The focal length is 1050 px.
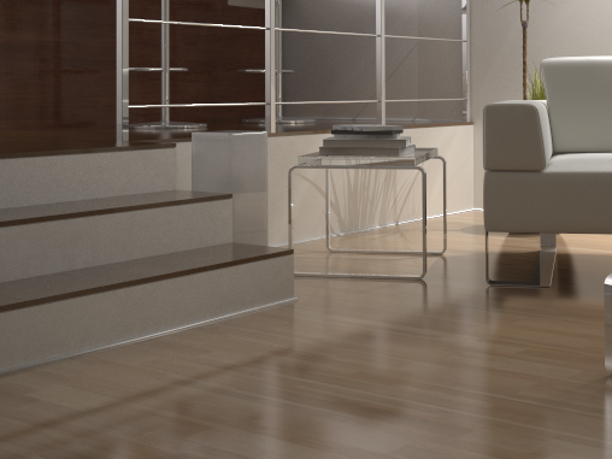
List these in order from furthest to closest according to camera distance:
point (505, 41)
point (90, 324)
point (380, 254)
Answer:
point (505, 41)
point (380, 254)
point (90, 324)

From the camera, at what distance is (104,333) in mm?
2670

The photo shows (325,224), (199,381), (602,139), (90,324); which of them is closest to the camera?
(199,381)

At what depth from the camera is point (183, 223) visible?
125 inches

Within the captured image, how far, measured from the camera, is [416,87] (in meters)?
5.57

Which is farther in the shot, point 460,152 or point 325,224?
point 460,152

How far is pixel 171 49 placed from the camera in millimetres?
5460

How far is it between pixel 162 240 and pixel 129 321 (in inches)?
17.4

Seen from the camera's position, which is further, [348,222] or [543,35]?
[543,35]

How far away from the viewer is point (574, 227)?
3.15 meters

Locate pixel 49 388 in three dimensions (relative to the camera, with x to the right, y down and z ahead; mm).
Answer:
(-533, 325, 2336)

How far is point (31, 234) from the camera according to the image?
2.78 metres

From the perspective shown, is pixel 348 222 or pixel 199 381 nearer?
pixel 199 381

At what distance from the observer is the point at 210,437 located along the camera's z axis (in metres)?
1.99

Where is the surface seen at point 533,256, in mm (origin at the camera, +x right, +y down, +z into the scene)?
(845, 99, 3940)

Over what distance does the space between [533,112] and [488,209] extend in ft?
1.06

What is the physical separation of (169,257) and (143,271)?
24 cm

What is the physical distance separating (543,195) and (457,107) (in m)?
2.34

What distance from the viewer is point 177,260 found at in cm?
301

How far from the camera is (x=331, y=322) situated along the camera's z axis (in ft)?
9.53

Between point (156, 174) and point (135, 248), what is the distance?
43 cm

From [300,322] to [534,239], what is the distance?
1.75 metres

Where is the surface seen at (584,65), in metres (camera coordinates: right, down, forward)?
(1.01, -0.58, 3.72)
